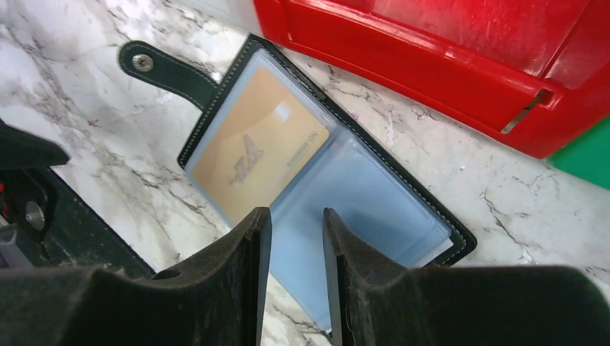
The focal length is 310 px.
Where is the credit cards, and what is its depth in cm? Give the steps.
Location: (255, 155)
Edges: (218, 112), (289, 183)
Size in the image = √((289 − 218)² + (183 − 112)²) = 100 px
Actual size ≈ 6.1 cm
Depth = focal length × actual size ÷ size in the image = 310 × 6.1 ÷ 100 = 18.9 cm
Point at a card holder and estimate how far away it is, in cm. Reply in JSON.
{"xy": [339, 173], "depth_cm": 16.3}
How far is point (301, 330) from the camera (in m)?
0.20
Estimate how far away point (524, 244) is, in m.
0.14
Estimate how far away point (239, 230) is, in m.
0.11
